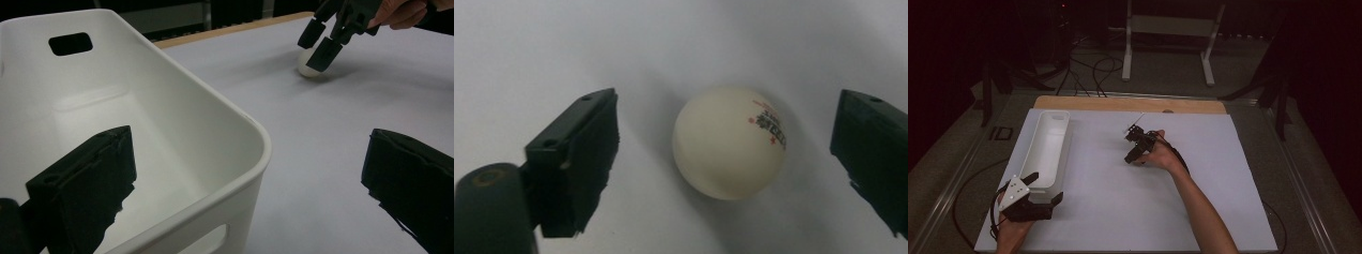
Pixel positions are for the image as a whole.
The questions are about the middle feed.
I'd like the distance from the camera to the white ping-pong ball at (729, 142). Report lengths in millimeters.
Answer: About 91 millimeters from the camera.
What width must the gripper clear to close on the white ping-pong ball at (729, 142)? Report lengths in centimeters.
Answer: Around 3.8 centimeters, I'd say.
